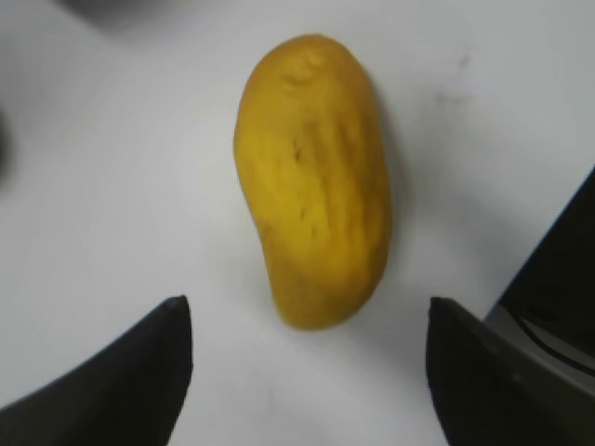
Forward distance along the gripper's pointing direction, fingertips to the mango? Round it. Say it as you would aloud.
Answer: Five centimetres
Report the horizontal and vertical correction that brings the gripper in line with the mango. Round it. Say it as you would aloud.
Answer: Right: zero centimetres / up: three centimetres
